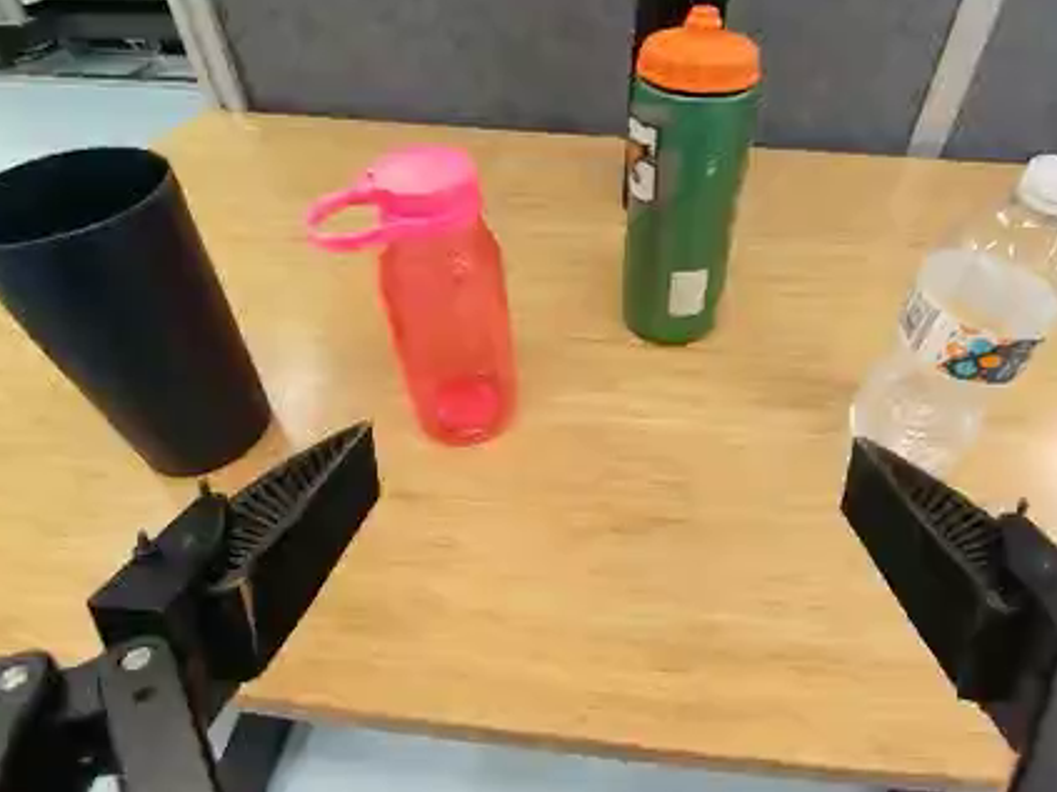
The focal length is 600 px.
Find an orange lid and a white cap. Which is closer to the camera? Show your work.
Orange lid: pixel (700, 56), depth ≈ 31.4 cm
White cap: pixel (1055, 186), depth ≈ 23.9 cm
Comparison: 23.9 < 31.4
Closer to the camera: white cap
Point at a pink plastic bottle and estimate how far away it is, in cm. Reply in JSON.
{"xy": [441, 263], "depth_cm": 28.5}
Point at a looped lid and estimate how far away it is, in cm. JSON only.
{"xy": [423, 188], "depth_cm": 26.5}
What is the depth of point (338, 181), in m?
0.61
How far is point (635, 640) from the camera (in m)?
0.28
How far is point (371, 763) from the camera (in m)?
0.80
